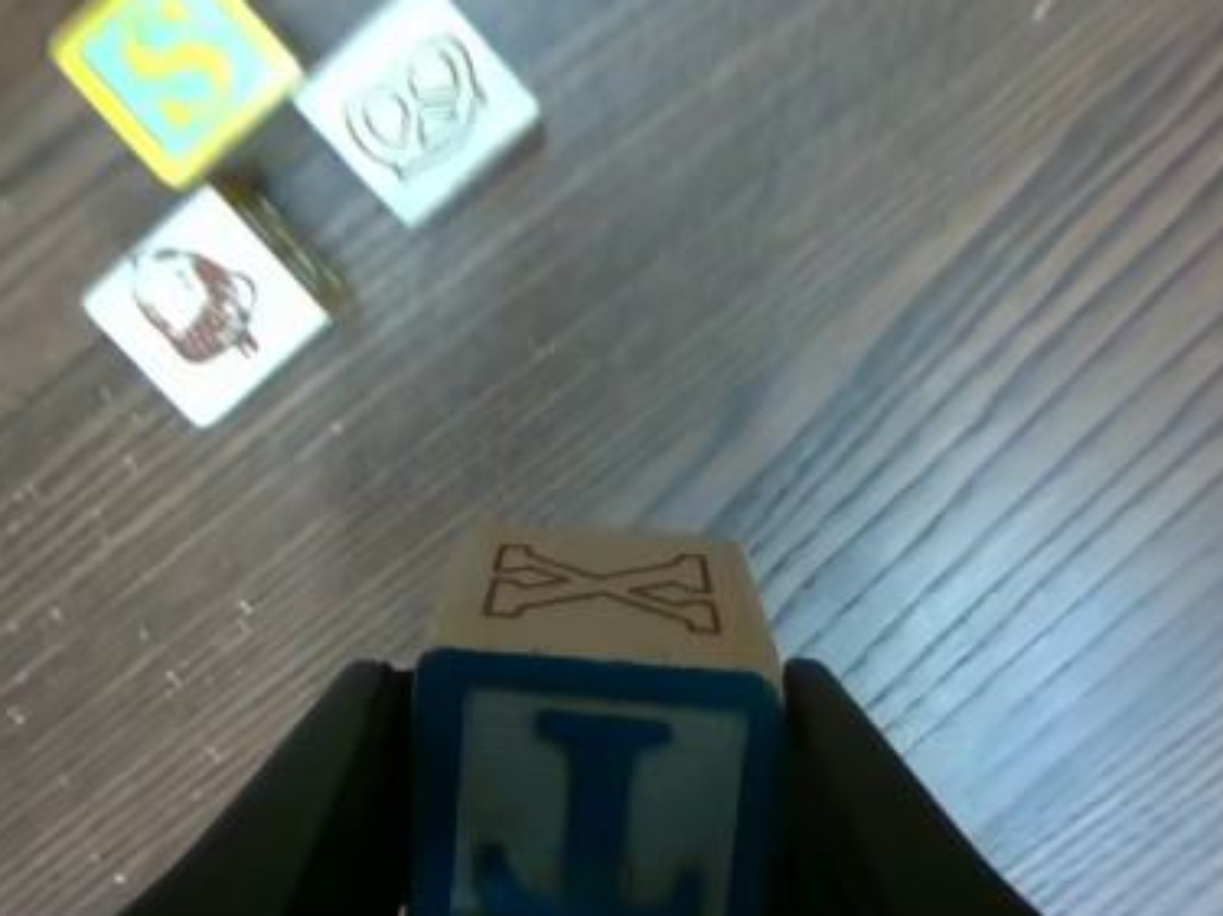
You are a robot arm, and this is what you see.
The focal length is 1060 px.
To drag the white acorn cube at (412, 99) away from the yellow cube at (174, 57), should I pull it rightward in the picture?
yes
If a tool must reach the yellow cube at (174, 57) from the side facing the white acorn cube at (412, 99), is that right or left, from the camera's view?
right
